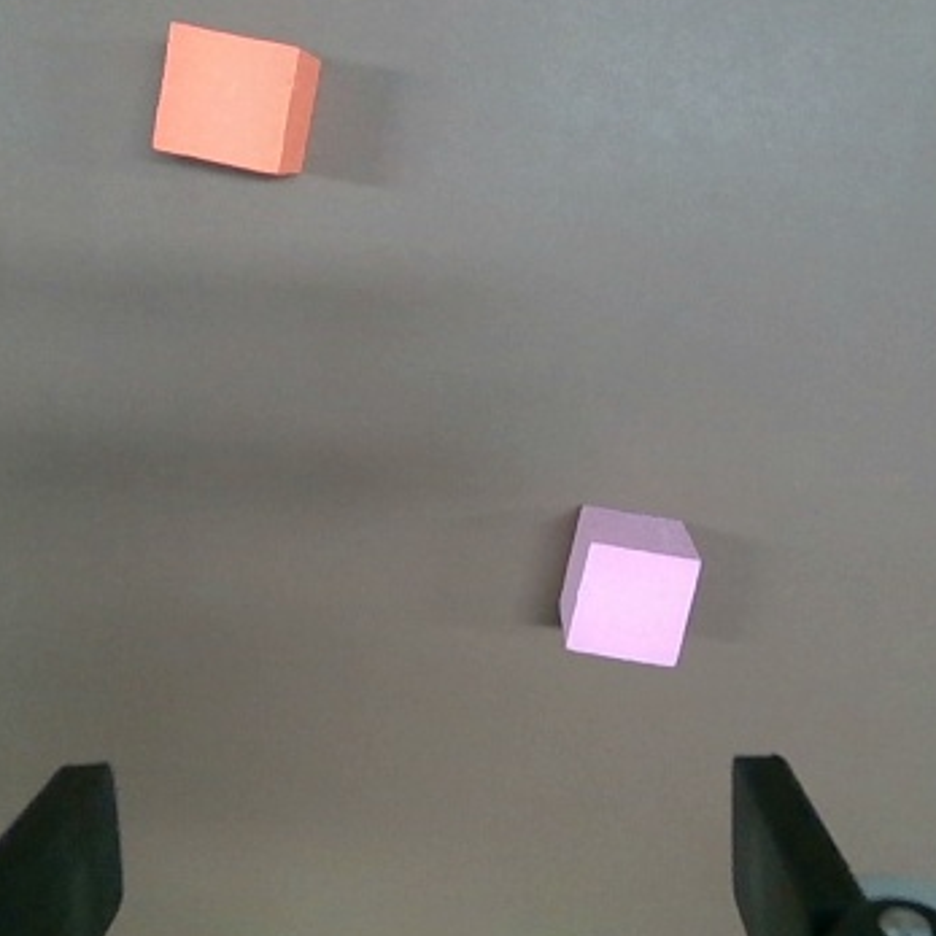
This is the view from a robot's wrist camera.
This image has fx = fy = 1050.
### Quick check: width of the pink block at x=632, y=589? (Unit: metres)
0.067 m

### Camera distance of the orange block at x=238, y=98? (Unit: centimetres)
49.0 cm

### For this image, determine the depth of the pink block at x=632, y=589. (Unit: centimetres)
54.2 cm

